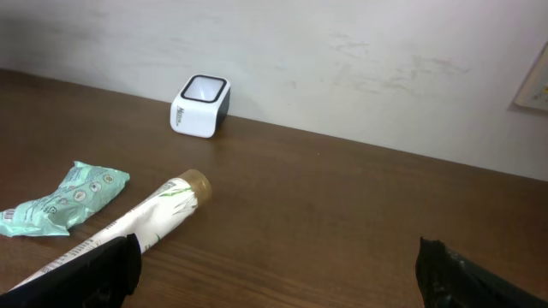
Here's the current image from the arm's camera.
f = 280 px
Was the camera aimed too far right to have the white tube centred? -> yes
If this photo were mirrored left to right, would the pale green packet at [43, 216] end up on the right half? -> yes
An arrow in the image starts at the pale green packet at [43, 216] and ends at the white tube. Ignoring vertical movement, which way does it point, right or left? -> right
